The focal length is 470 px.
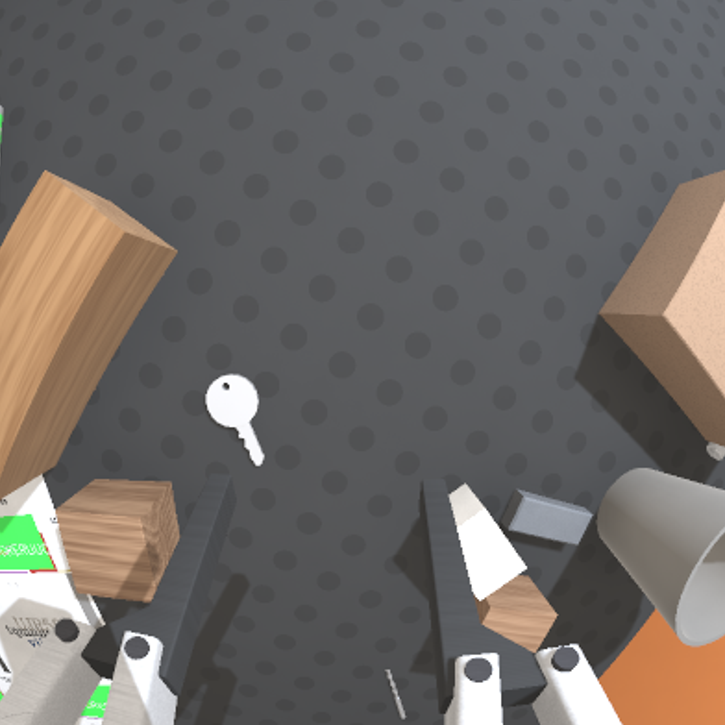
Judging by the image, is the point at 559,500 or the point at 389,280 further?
the point at 559,500

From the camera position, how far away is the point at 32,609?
0.784 ft

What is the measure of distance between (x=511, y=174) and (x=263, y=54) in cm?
15.2

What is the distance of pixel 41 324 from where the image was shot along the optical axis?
0.157 metres

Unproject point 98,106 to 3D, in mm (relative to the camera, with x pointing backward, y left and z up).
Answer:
(-208, 151, 145)

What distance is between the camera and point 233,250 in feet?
0.737

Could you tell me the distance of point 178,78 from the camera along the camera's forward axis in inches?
8.28

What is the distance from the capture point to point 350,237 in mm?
228

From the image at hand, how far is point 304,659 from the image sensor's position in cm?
25.5

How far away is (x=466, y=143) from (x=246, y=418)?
0.609 ft

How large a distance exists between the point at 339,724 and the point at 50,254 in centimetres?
33.9

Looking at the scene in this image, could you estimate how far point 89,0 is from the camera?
0.645 feet

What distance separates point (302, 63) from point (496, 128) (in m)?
0.112

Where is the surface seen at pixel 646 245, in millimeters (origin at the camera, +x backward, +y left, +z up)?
(-236, -169, 68)

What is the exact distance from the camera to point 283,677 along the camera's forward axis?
0.256 metres
